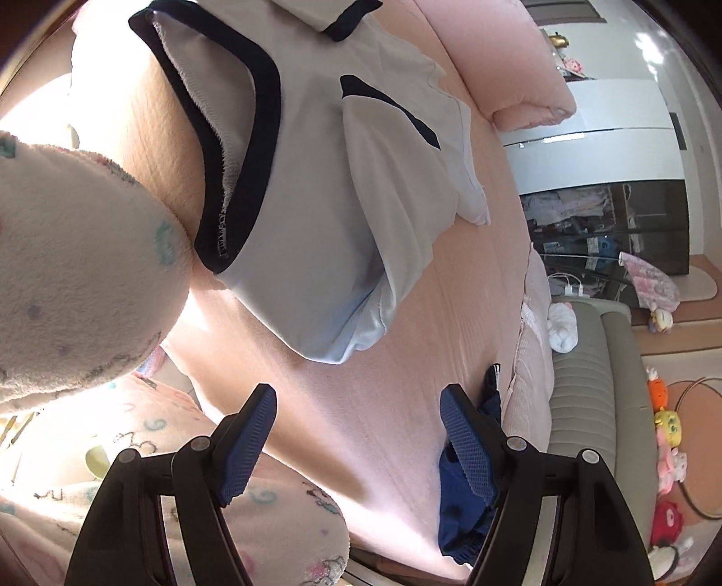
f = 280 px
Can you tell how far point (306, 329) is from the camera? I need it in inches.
5.0 inches
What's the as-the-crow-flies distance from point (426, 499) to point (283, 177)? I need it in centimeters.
28.2 centimeters
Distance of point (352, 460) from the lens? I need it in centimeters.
16.0 centimeters
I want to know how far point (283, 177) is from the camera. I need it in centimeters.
10.7 centimeters
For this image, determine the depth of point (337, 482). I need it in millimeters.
178 millimeters
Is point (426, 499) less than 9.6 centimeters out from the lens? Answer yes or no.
no
